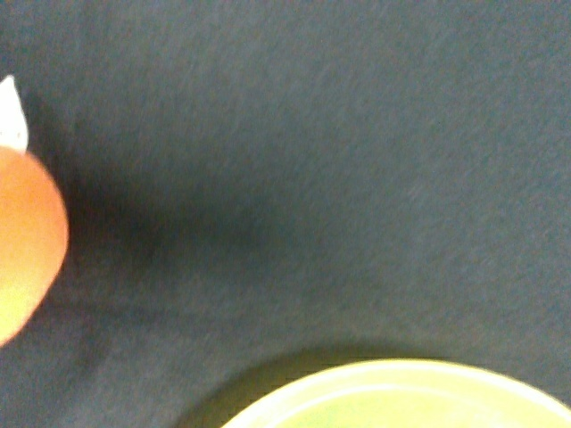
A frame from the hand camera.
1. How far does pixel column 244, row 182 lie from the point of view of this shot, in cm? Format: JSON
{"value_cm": 20.0}
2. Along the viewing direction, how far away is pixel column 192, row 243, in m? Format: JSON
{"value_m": 0.201}
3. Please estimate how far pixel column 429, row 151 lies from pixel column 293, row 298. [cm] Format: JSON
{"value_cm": 7.3}
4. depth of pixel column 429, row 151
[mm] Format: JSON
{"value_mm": 198}
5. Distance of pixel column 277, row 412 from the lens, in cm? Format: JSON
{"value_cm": 18.9}
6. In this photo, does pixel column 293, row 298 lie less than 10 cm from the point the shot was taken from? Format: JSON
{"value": false}
